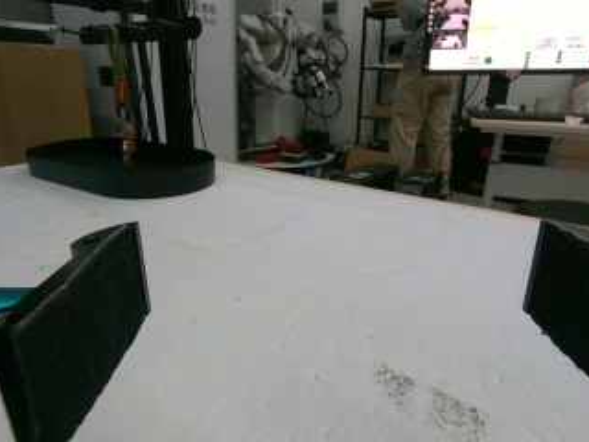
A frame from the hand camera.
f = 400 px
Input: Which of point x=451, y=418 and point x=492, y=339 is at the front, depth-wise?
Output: Point x=451, y=418
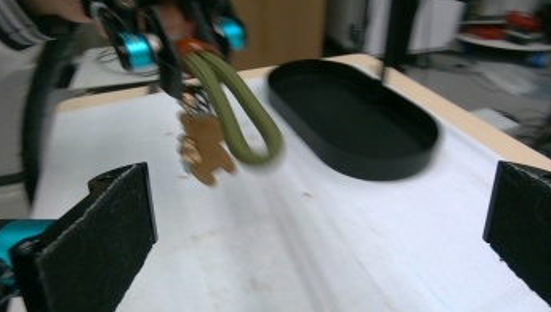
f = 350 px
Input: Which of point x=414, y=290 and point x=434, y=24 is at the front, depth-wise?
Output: Point x=414, y=290
